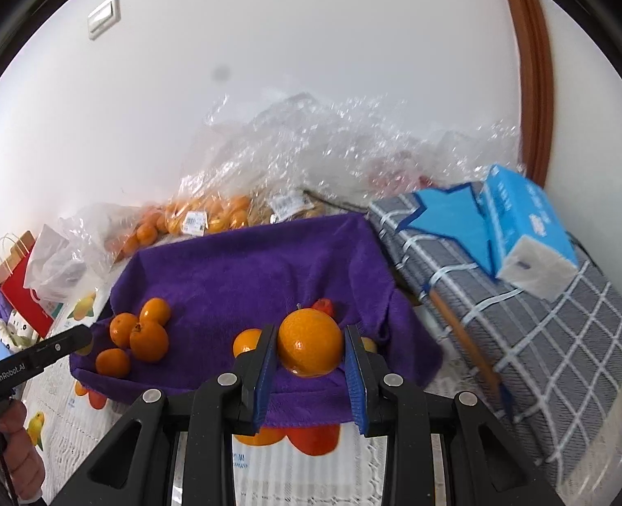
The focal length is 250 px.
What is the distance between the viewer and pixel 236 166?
0.39m

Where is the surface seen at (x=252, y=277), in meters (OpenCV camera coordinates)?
(-0.066, 0.028, 0.279)

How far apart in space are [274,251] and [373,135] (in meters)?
0.24

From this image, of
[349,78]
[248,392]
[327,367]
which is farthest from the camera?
[349,78]

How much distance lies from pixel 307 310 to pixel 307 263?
0.535 ft

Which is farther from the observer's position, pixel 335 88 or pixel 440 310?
pixel 335 88

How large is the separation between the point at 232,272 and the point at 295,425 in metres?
0.19

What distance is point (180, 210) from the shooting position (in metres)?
0.40

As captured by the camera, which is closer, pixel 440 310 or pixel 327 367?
pixel 327 367

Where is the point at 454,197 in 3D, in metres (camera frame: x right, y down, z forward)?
(0.178, -0.071, 0.272)

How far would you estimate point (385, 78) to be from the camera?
329 millimetres

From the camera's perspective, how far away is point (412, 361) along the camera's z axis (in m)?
0.14

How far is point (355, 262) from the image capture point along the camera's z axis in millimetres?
245

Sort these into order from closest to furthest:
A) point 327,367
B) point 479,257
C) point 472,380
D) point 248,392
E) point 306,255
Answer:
point 248,392 < point 327,367 < point 472,380 < point 479,257 < point 306,255

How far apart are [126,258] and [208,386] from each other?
43.5 cm

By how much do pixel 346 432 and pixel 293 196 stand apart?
29.1cm

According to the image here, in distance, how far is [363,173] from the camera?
35.2 centimetres

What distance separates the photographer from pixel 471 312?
149 mm

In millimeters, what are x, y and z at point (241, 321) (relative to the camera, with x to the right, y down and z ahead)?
(-67, 66, 230)

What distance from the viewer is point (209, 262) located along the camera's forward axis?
1.019 ft

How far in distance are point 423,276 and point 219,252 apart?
0.24 metres

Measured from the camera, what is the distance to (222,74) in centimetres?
32.7

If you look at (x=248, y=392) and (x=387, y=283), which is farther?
(x=387, y=283)
